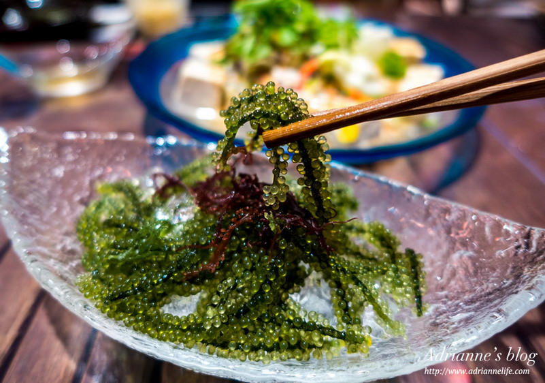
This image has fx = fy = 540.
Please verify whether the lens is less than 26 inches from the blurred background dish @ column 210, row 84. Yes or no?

Yes

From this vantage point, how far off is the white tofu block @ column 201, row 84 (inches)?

13.1

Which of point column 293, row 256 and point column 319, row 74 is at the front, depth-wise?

point column 293, row 256

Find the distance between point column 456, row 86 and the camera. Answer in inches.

7.0

